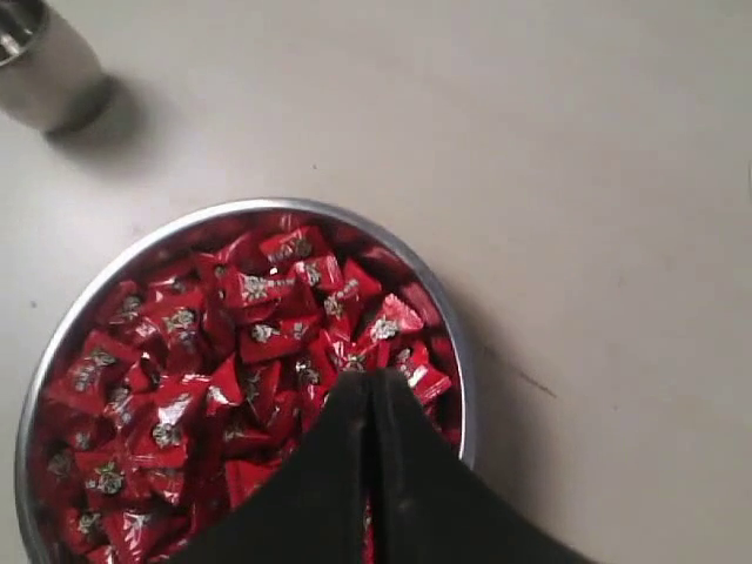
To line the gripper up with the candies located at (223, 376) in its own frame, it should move 7cm to the left and 8cm down.
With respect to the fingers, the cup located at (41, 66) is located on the left.
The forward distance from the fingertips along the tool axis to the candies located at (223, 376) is 14cm.
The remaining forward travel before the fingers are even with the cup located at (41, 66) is 29cm.
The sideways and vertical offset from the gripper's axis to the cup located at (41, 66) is 20cm to the left and 6cm up.
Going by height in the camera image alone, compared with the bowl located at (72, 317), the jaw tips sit lower.
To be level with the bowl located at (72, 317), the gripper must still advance 19cm.
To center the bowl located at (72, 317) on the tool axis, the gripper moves 16cm to the left and 7cm down.
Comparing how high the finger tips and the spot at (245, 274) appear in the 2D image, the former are lower.
